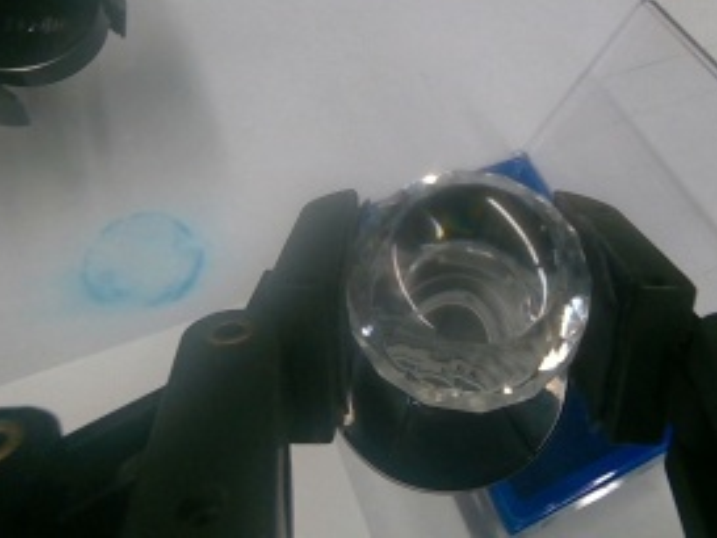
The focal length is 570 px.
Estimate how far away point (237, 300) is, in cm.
23.1
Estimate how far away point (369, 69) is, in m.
0.306
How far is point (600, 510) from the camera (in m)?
0.199
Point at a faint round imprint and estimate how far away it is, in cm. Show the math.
Position in the image: (145, 255)
Opposite edges: (85, 259), (203, 259)
Size in pixels = 203 − 85 = 118 px
Physical size ≈ 4.8 cm
Depth = focal length × physical size / size in pixels = 570 × 4.8 / 118 = 23.2 cm
